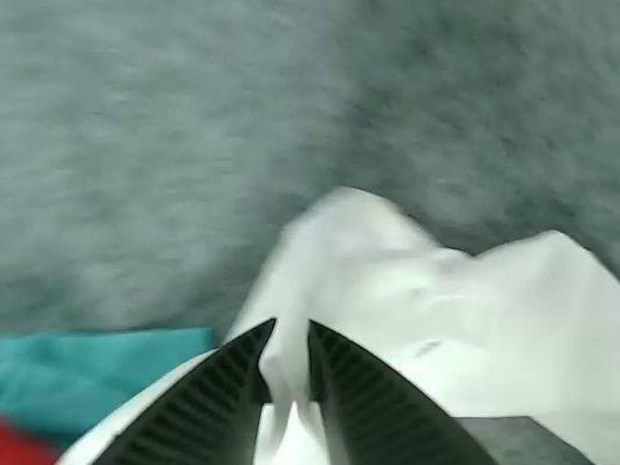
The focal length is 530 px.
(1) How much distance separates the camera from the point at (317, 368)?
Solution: 0.117 m
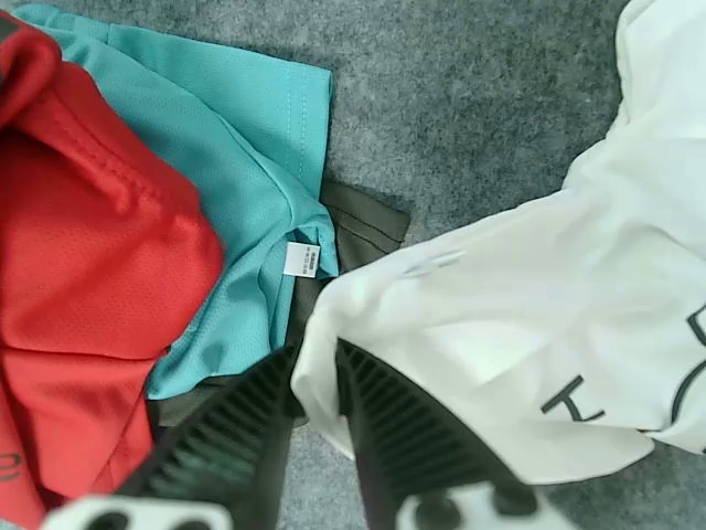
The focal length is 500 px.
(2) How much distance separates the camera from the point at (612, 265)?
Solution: 0.179 m
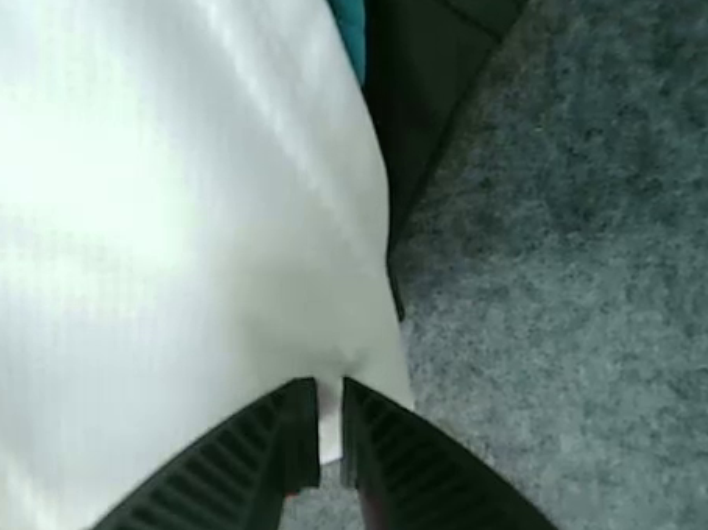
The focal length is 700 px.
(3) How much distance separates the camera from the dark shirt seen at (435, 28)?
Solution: 0.129 m
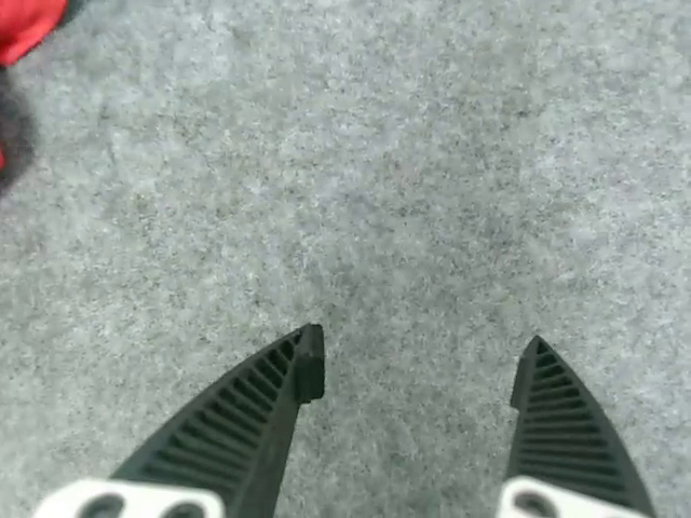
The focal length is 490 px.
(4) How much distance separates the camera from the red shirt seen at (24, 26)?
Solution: 0.164 m
